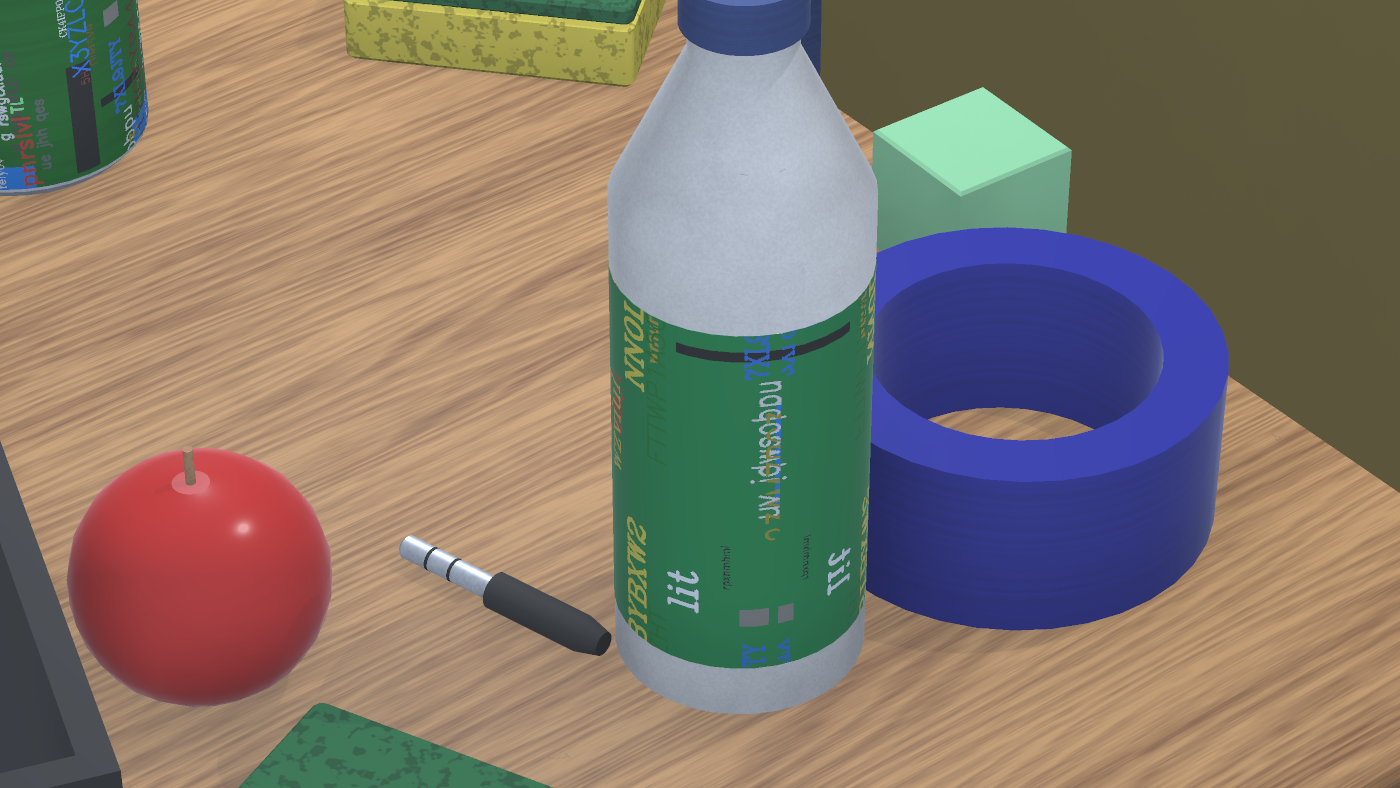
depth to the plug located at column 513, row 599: 100 cm
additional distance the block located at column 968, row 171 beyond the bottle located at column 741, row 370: 18 cm
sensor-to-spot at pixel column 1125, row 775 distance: 96 cm
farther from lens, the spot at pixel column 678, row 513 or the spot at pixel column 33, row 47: The spot at pixel column 33, row 47
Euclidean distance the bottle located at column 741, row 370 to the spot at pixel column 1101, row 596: 14 cm
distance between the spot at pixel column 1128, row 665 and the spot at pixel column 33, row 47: 36 cm
